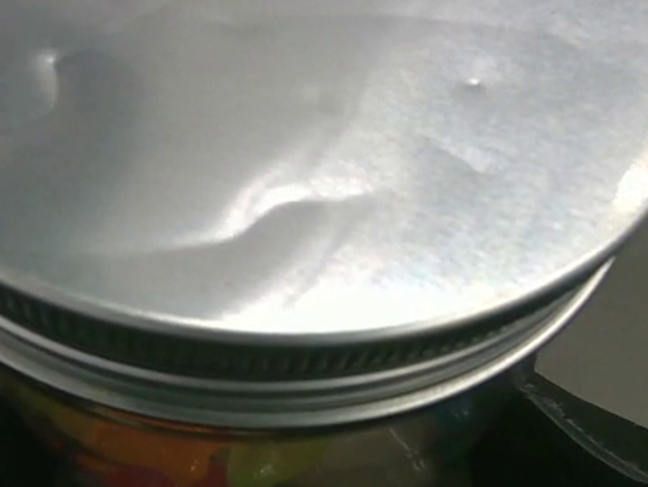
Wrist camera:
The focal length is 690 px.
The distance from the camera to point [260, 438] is 6.0 centimeters.
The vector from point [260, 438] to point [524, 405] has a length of 6.3 centimeters.
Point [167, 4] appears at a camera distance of 6.0 centimeters.
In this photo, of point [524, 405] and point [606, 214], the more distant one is point [524, 405].
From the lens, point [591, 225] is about 5.5 centimeters away.
